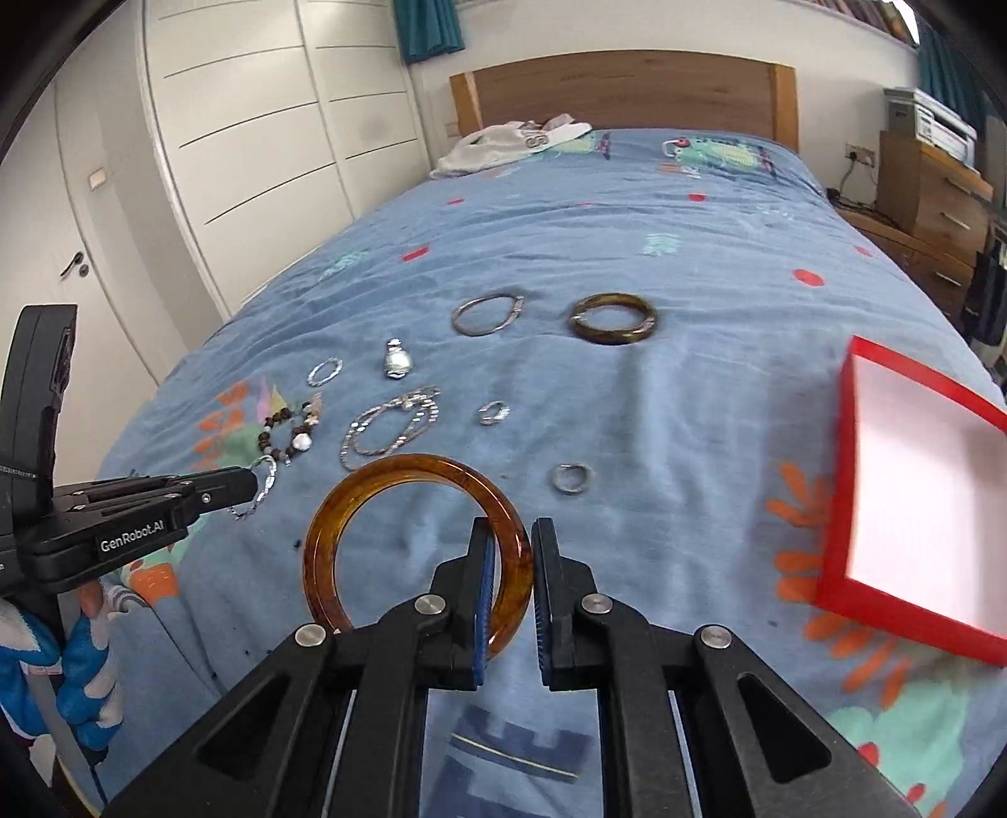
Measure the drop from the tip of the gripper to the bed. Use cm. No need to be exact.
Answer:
6 cm
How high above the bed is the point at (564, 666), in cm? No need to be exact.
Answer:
10 cm
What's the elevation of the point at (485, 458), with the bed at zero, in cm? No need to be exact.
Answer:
0 cm
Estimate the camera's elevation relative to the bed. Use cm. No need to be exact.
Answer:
18 cm
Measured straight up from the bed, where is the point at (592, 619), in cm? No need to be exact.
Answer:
10 cm
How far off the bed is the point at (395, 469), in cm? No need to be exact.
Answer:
8 cm
